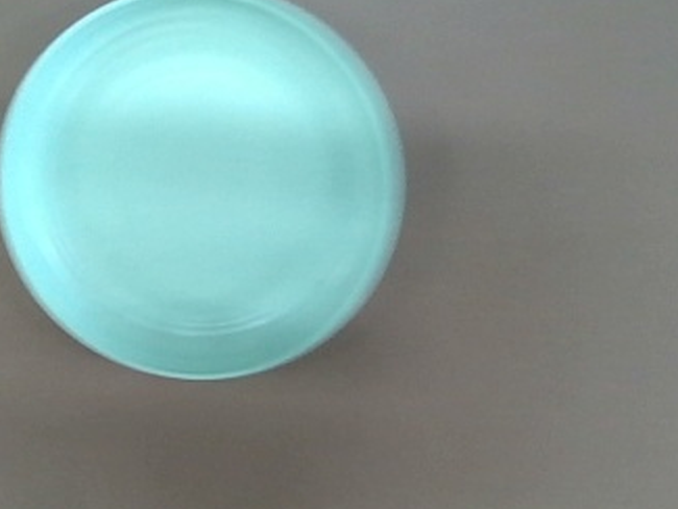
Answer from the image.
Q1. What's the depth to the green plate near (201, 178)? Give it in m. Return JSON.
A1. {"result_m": 0.420}

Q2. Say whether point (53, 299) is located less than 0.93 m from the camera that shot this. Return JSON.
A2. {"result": true}

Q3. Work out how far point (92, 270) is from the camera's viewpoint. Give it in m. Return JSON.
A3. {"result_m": 0.424}

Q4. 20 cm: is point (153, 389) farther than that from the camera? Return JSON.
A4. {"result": true}

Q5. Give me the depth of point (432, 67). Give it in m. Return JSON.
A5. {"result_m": 0.419}

